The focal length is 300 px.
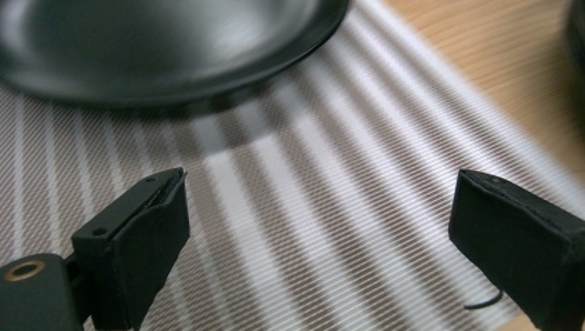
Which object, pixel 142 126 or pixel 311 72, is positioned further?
pixel 311 72

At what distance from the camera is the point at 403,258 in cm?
11.5

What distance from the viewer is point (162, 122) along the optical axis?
0.484 feet

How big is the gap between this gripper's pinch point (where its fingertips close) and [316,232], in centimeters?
2.1

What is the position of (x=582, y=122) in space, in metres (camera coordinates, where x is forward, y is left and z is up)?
(0.156, -0.153, 0.023)

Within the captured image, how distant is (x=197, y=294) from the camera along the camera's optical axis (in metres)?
0.107

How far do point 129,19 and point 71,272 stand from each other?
17.5 centimetres

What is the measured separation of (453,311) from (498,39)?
177mm

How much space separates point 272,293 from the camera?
0.108 m

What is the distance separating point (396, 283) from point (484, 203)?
0.050 meters

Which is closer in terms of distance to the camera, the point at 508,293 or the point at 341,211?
the point at 508,293

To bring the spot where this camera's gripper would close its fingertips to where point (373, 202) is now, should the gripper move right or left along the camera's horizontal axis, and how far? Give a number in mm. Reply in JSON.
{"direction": "right", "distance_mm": 25}

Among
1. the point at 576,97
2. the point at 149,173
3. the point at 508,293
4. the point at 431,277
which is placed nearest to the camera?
the point at 508,293

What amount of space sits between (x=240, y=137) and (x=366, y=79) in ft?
0.259

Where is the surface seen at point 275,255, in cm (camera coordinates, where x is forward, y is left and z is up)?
(11.5, 0.6, -3.5)

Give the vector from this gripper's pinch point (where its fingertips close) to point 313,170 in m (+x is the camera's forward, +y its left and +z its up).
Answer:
(0.022, 0.000, 0.005)

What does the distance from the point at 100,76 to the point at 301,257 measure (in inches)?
5.36

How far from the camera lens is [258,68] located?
158 millimetres

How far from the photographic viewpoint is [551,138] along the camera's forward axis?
5.90 inches

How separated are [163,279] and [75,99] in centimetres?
8.8

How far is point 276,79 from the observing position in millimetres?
166

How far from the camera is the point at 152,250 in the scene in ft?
0.229

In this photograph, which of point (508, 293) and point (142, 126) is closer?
point (508, 293)

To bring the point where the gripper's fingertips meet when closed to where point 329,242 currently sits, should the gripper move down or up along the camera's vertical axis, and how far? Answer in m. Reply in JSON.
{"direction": "down", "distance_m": 0.023}

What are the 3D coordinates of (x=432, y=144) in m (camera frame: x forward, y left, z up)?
(0.145, -0.069, 0.010)

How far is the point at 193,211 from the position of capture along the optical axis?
0.123 m

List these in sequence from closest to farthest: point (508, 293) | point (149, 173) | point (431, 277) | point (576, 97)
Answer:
point (508, 293)
point (431, 277)
point (149, 173)
point (576, 97)
